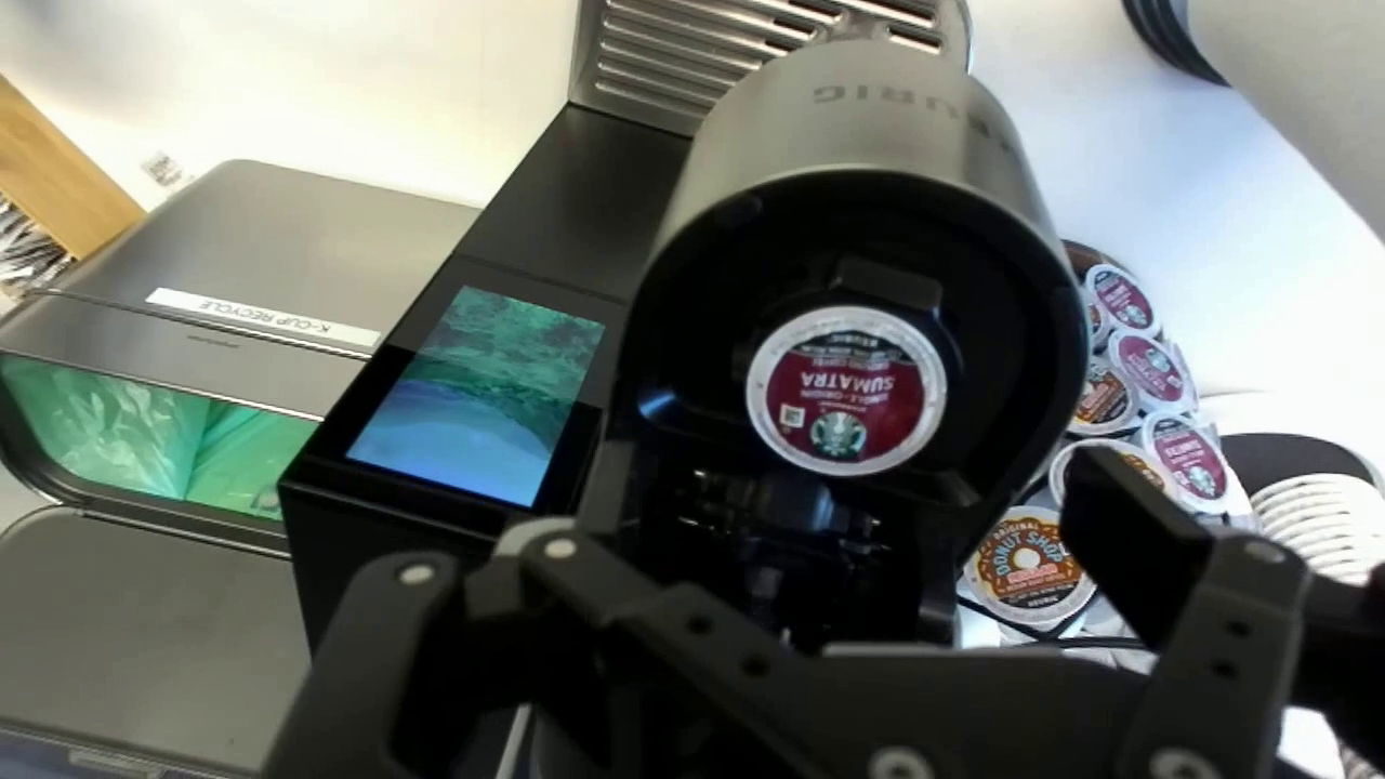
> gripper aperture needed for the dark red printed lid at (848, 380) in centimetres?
4.8 centimetres.
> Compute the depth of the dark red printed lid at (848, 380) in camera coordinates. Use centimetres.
19.2 centimetres.
